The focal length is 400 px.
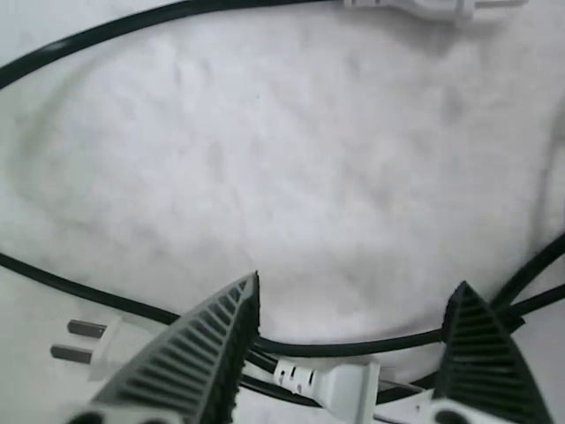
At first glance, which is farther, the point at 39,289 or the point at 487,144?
the point at 39,289

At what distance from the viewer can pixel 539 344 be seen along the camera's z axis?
14.1 centimetres

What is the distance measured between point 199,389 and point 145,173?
9.0 centimetres

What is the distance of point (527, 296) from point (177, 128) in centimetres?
13.6

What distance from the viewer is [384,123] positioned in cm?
13.4

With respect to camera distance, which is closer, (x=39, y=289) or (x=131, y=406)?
(x=131, y=406)

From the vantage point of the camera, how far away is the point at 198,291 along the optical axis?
15.2 cm

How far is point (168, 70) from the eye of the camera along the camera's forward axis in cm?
14.0

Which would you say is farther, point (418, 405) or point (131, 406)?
point (418, 405)

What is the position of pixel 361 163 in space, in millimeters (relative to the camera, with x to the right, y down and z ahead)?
(27, -17, 138)

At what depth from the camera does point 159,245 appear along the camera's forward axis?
15.1cm

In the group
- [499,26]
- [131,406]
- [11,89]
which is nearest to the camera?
[131,406]

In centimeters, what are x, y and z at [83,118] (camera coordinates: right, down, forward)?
(-7.3, -3.5, 14.6)

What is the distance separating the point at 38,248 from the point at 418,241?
144 millimetres

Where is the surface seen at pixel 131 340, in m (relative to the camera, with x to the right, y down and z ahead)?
(-0.055, 0.046, 0.146)

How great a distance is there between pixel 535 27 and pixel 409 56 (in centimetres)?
3.9

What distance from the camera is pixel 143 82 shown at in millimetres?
141

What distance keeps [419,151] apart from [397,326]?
0.207 feet

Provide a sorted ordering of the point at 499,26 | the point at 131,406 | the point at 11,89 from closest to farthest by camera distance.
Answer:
the point at 131,406, the point at 499,26, the point at 11,89

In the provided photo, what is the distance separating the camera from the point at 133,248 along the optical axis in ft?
0.500

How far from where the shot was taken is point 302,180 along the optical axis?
141 millimetres

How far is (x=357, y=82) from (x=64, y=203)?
117 millimetres

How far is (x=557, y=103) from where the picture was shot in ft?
0.418
